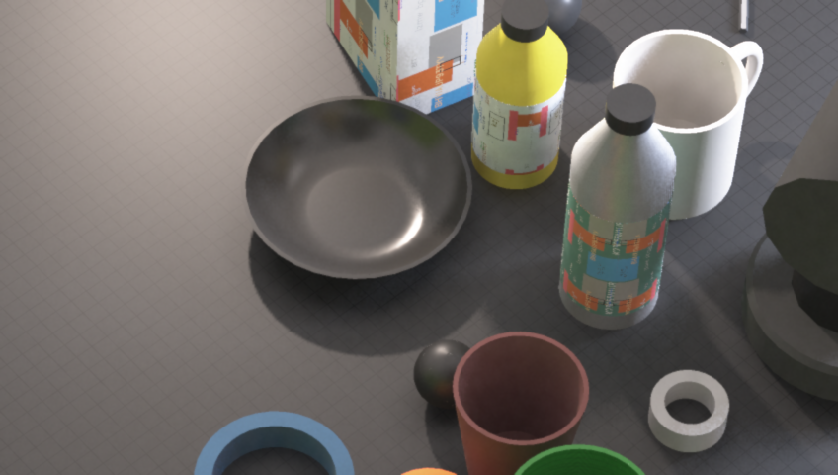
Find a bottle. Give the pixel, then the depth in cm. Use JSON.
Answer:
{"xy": [519, 98], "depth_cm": 192.7}

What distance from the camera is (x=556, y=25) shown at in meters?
2.055

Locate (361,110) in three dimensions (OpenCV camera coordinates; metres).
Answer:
(-0.038, -0.085, 2.012)

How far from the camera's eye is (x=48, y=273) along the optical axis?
6.411 ft

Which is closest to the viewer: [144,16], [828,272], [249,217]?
[828,272]

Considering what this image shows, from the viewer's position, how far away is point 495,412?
1867 mm

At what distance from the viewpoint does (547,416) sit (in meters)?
1.862

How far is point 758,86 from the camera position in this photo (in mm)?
2060

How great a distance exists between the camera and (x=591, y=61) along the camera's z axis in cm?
207.0

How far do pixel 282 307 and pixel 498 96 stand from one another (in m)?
0.194

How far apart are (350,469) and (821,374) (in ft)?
0.989

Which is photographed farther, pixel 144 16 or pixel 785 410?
pixel 144 16

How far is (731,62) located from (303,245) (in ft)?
0.990

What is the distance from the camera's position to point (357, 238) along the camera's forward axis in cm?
197.1

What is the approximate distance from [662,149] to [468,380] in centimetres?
18.2

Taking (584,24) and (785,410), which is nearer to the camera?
(785,410)

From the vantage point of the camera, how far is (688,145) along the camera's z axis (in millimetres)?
1928

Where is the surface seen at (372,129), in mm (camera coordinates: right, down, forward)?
(-31, -72, 2013)
